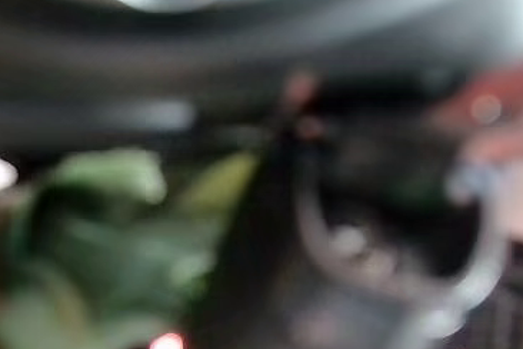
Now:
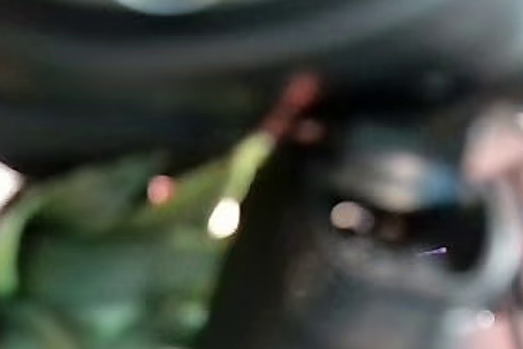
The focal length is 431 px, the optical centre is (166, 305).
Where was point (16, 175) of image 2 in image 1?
on the gripper
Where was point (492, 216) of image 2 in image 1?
on the gripper
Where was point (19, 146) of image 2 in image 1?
on the gripper
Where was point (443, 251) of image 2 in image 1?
on the gripper
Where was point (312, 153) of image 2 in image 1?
on the gripper
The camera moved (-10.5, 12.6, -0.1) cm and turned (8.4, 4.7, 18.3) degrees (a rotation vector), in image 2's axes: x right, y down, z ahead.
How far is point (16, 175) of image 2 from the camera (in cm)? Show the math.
Same point in image 1: it moves with the camera, so can't triangulate
Depth by eye ≈ 7.8 cm
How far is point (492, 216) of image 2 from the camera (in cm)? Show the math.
Same point in image 1: it moves with the camera, so can't triangulate
Depth by eye ≈ 4.8 cm
